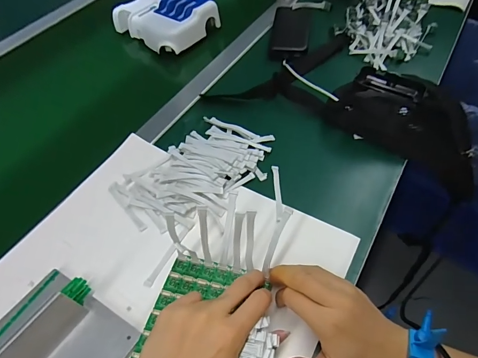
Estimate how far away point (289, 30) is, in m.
0.638
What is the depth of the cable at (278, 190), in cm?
44.9
